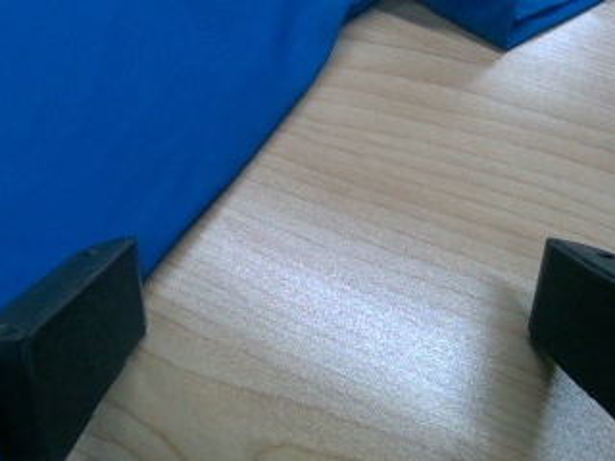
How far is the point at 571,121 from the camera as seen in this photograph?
12.9cm

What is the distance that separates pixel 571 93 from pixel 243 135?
4.16 inches

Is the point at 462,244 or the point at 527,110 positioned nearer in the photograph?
the point at 462,244

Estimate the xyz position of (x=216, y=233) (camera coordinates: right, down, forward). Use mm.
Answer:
(-24, 1, 111)

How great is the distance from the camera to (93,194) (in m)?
0.115

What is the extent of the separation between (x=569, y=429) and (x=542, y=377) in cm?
1.1

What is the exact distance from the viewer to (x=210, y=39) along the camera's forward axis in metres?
0.141

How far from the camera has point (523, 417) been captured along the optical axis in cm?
9.1

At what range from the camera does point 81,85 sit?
132 millimetres

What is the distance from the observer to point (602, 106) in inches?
5.21

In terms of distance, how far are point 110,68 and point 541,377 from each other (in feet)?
0.498

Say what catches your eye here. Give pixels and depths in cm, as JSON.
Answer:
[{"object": "T-shirt", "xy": [66, 116], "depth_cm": 12.7}]

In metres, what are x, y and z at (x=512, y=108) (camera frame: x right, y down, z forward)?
(0.064, -0.038, 0.132)

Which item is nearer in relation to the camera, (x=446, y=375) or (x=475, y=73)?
(x=446, y=375)

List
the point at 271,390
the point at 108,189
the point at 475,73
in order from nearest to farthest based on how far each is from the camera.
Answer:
the point at 271,390 → the point at 108,189 → the point at 475,73

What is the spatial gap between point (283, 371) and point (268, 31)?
111 mm

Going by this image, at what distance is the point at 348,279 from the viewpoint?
0.106 meters

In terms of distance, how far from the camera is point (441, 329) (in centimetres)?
10.0
